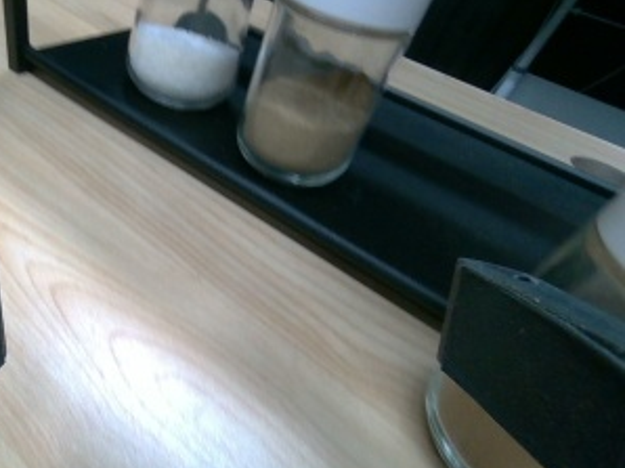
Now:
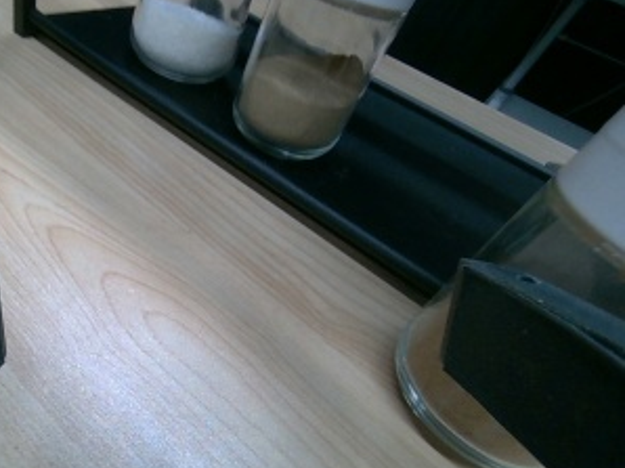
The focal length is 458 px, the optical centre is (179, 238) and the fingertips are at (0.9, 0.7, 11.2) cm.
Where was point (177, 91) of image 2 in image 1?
[177, 120]
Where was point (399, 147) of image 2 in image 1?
[414, 159]
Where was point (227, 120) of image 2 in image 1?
[231, 148]
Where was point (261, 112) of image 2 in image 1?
[266, 140]
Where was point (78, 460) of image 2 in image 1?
out of view
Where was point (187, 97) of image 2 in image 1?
[189, 126]
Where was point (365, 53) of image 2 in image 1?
[374, 71]
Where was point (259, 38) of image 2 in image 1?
[260, 62]
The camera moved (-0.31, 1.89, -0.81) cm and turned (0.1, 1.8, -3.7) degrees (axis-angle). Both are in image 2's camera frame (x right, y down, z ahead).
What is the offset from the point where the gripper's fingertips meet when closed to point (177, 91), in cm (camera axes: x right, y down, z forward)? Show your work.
Same point in image 1: (177, 120)
Lens distortion: small
Corrected for the turn = (177, 120) rotated by (-0.1, -1.8, 3.7) degrees = (170, 120)
Shift in y = 120 - 91 = 29 px
Pixels from centre = 120 - 238 = -118 px
Depth = (focal length * move down - pixels from centre * move ahead) / shift = (458 * 1.89 - (-118) * (-0.81)) / 29 = (865.62 - 95.58) / 29 = 770.04 / 29 = 26.6 cm
Right of the camera = (x - centre x) * depth / focal length = (177 - 179) * 26.6 / 458 = -0.1 cm
Down from the camera = (y - centre y) * depth / focal length = (91 - 238) * 26.6 / 458 = -8.5 cm
From the fingertips = (right, down, depth) - fingertips = (-0.1, -8.5, 26.6) - (0.9, 0.7, 11.2) = (-1.0, -9.2, 15.4) cm
Would closing now pinch that exact spot? no
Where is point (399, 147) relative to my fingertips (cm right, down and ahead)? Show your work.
Same point in image 1: (414, 159)
Lens distortion: small
Corrected for the turn = (414, 159) rotated by (-0.1, -1.8, 3.7) degrees = (401, 176)
Shift in y = 176 - 147 = 29 px
Pixels from centre = 176 - 238 = -62 px
Depth = (focal length * move down - pixels from centre * move ahead) / shift = (458 * 1.89 - (-62) * (-0.81)) / 29 = (865.62 - 50.22) / 29 = 815.4 / 29 = 28.1 cm
Right of the camera = (x - centre x) * depth / focal length = (399 - 179) * 28.1 / 458 = 13.5 cm
Down from the camera = (y - centre y) * depth / focal length = (147 - 238) * 28.1 / 458 = -5.6 cm
From the fingertips = (right, down, depth) - fingertips = (13.5, -5.6, 28.1) - (0.9, 0.7, 11.2) = (12.6, -6.3, 16.9) cm
Would closing now pinch that exact spot? no
